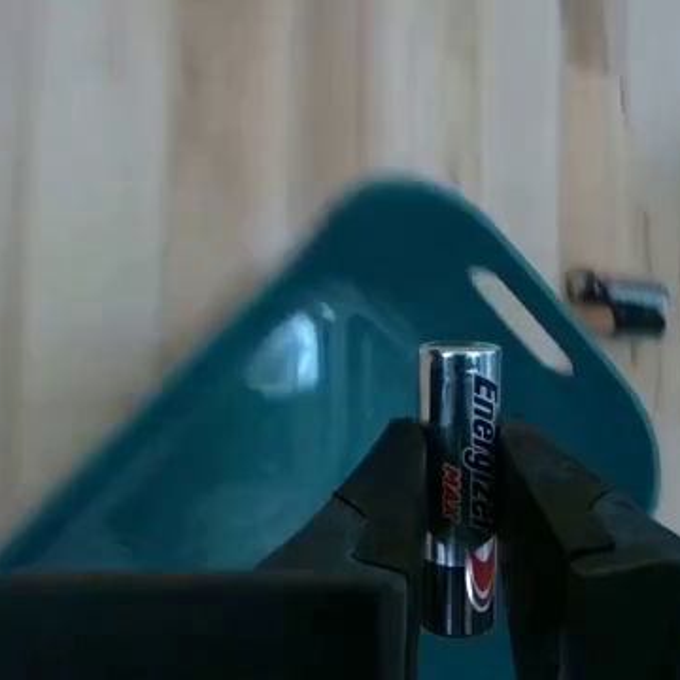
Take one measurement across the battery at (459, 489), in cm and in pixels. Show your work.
Real size: about 4.8 cm
Edge pixels: (459, 342), (459, 635)
Size in pixels = 635 - 342 = 293 px
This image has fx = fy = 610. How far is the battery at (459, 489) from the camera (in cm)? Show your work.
Distance from the camera = focal length * real size / size in pixels = 610 * 4.8 / 293 = 10.0 cm
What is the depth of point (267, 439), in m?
0.231
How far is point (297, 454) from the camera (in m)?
0.235
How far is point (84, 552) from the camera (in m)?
0.206
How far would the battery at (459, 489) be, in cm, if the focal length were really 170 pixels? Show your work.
Distance from the camera = focal length * real size / size in pixels = 170 * 4.8 / 293 = 2.8 cm
